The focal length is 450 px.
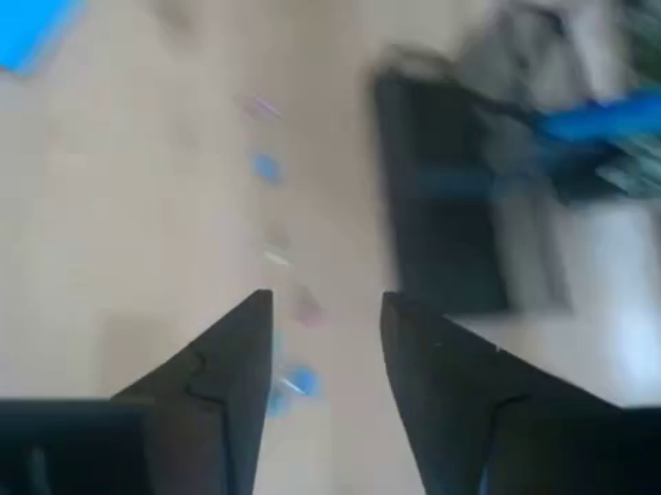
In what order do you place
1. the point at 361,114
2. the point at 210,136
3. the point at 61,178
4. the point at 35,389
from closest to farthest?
the point at 35,389, the point at 61,178, the point at 210,136, the point at 361,114

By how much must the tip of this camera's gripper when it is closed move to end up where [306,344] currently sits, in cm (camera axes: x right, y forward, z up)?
(-1.6, 19.1, -4.7)

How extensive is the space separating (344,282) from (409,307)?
0.227 m

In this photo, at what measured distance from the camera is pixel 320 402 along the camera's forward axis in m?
0.296

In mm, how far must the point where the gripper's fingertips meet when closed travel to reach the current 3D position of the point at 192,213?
205

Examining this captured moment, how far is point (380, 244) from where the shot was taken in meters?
0.345

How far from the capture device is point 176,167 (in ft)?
0.959

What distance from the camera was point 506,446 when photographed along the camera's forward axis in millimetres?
59

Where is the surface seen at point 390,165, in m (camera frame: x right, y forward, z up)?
(0.045, 0.353, 0.063)

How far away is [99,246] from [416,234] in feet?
0.740

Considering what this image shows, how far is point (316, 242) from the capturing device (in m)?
0.322

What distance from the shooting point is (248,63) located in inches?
13.19

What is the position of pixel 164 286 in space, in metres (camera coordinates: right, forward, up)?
(-0.103, 0.271, -0.024)

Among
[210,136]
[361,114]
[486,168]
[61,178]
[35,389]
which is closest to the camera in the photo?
[35,389]

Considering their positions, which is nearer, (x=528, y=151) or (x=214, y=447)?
(x=214, y=447)

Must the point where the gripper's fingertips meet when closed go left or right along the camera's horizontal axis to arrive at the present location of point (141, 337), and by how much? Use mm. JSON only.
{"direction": "left", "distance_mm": 112}

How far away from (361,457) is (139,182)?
231mm

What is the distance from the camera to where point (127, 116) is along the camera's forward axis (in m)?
0.286

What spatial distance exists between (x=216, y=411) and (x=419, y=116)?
35.8cm

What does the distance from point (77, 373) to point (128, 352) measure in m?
0.029

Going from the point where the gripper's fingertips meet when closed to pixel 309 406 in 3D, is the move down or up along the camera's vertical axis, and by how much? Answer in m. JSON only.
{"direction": "down", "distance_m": 0.085}

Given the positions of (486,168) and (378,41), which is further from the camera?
(378,41)

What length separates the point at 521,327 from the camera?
0.382 metres

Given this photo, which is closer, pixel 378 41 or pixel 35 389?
pixel 35 389

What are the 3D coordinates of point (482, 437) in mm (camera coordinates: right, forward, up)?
(21, 64, -26)

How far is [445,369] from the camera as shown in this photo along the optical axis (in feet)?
0.243

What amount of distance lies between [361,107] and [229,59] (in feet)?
0.365
